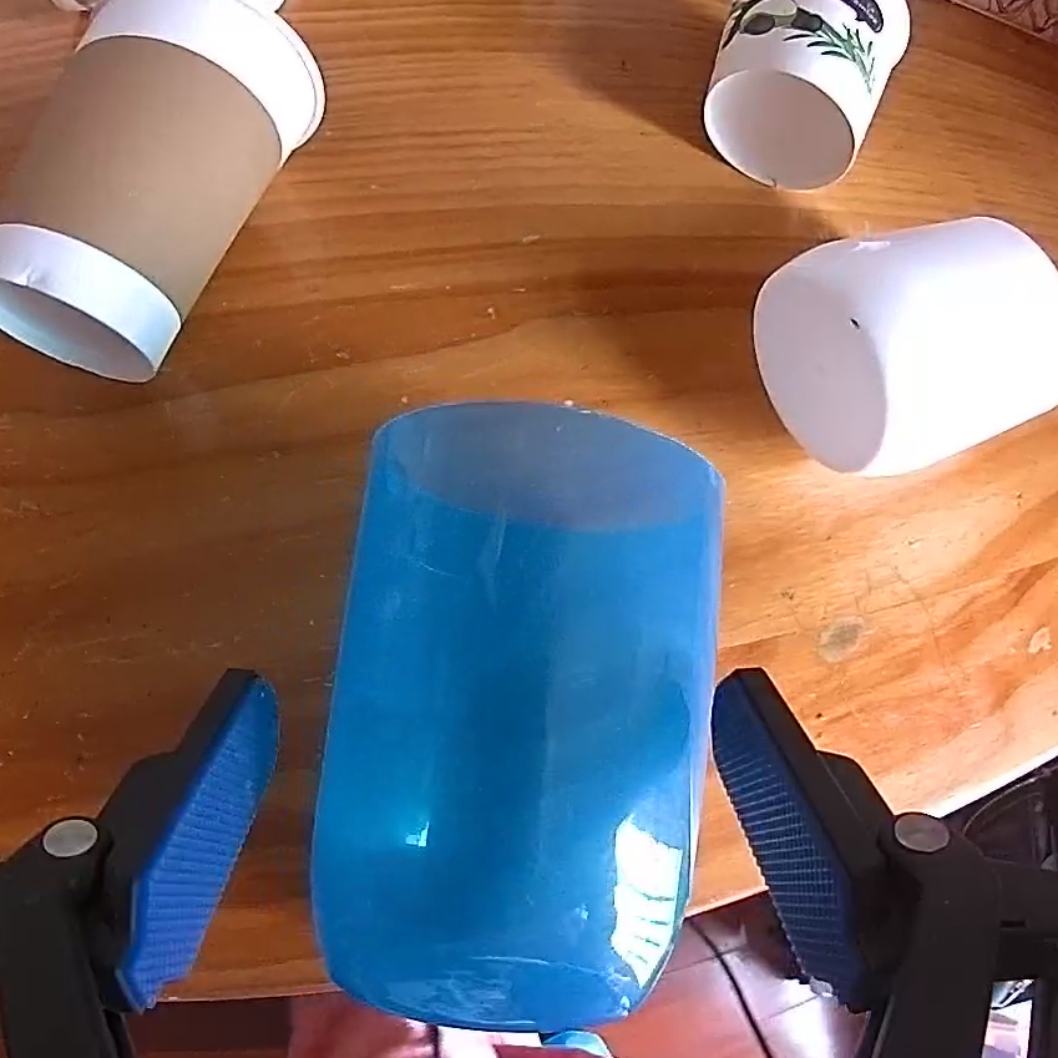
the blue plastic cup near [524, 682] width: 6 centimetres
